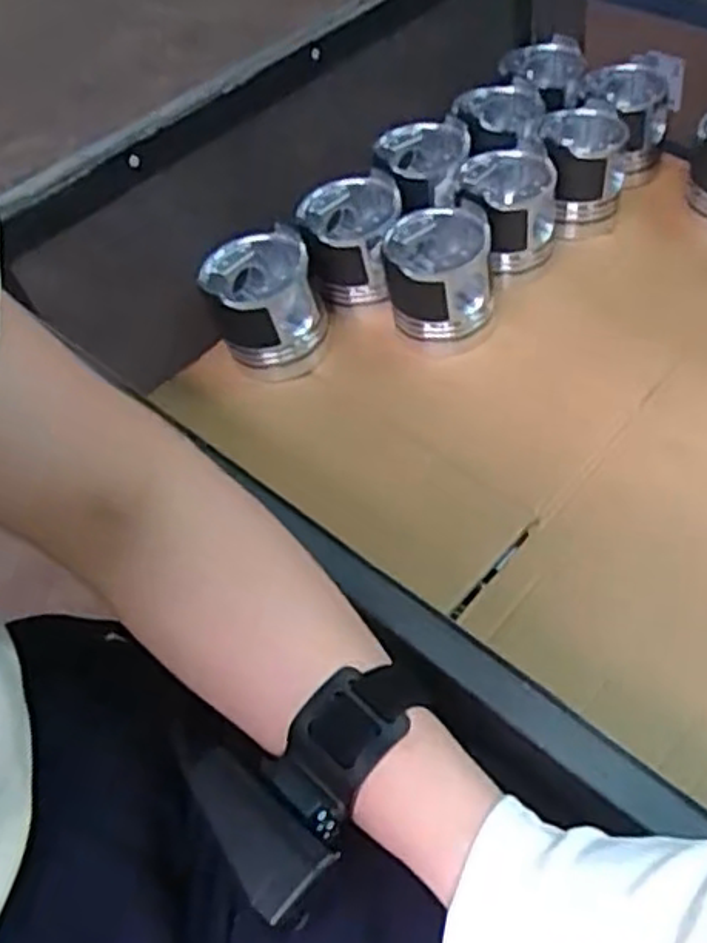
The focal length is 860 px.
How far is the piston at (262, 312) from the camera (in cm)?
80.0
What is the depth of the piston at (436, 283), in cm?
80.2
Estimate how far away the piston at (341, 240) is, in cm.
83.8
